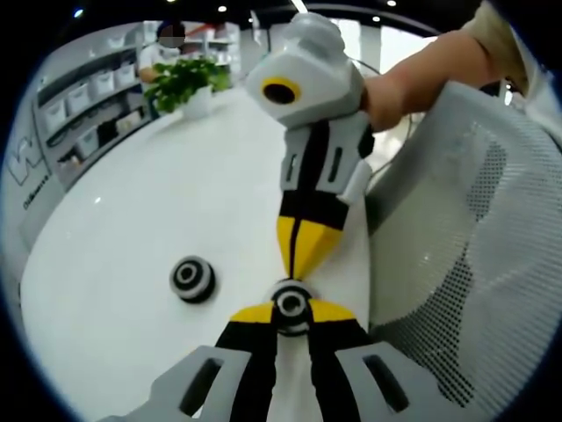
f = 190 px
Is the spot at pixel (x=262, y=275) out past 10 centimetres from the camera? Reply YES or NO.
YES
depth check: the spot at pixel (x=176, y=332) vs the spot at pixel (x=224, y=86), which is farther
The spot at pixel (x=224, y=86)
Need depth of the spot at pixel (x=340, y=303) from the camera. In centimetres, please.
Approx. 13.9 centimetres
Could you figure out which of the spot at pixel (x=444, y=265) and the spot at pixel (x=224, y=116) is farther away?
The spot at pixel (x=224, y=116)
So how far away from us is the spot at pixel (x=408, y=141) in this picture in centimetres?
Approx. 17.4 centimetres
